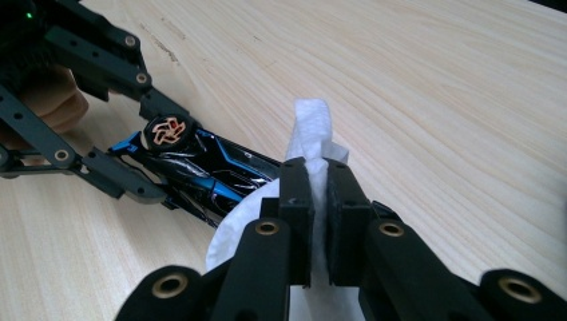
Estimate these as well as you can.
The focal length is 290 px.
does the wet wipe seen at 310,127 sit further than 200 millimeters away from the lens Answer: No.
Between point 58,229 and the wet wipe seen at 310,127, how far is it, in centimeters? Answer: It's about 18.7 centimeters.
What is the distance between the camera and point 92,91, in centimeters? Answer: 17.9 centimeters, roughly.
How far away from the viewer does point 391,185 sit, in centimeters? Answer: Approximately 19.1 centimeters.
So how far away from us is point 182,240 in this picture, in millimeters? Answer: It's 179 millimeters away.
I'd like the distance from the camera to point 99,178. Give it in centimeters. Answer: It's about 13.8 centimeters away.
